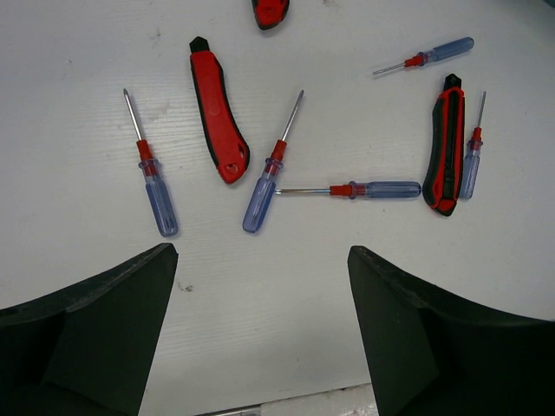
Check the length of the red knife at (x=218, y=121). Reply in plain English. That's around 6.1 in.
Is the breadth of the red knife at (x=218, y=121) smaller than 3 in? Reply YES or NO. YES
How far is the red-black knife at (x=444, y=143) to the red knife at (x=218, y=121)? Reply in plain English. Around 9.8 in, point to point.
